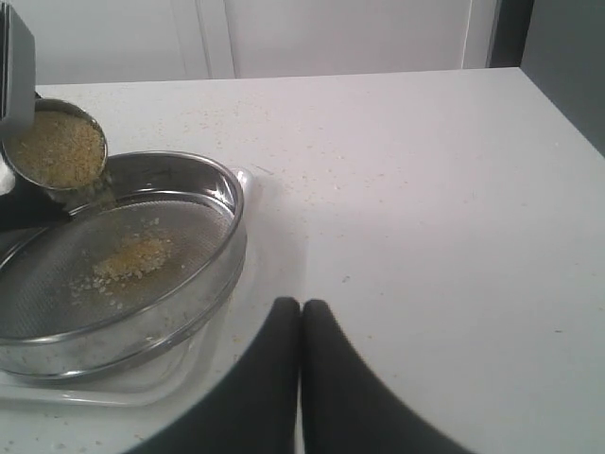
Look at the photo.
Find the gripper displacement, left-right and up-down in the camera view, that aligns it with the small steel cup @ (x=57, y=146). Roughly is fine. 158mm left; 1mm up.
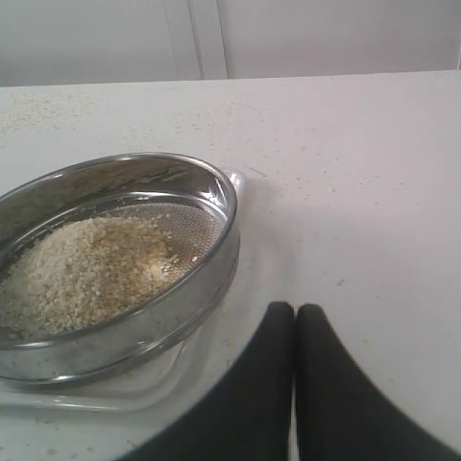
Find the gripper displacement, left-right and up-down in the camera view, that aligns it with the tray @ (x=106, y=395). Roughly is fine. 117mm left; 142mm down.
